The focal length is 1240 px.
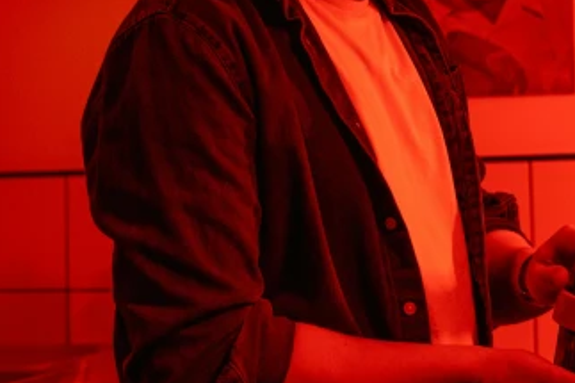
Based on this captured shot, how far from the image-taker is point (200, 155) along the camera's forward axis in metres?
0.76

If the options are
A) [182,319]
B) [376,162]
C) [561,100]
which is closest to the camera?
[182,319]

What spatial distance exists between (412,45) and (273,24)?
0.58ft

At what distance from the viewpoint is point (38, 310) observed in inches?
91.8

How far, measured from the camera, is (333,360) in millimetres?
764

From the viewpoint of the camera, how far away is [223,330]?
73 cm

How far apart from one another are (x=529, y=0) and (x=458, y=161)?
1.14 meters

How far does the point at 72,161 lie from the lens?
2312 mm

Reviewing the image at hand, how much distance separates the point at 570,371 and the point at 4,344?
1.60 m

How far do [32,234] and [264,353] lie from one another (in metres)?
1.65

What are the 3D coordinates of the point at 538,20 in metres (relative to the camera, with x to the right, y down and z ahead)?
(0.42, -0.28, 2.04)

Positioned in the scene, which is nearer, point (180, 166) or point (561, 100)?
point (180, 166)

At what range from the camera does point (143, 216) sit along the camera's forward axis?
762mm

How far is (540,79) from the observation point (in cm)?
204

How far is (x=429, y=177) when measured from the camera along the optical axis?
37.0 inches

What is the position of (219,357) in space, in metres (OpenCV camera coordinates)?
(-0.04, 0.09, 0.73)

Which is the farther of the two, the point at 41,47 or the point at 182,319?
the point at 41,47

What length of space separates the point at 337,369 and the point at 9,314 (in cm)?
168

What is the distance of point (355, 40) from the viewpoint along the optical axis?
95cm

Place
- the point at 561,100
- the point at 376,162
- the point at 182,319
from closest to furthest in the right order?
1. the point at 182,319
2. the point at 376,162
3. the point at 561,100

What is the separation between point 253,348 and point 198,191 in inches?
3.9

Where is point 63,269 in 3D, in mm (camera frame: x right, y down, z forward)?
(-403, 140, 2306)
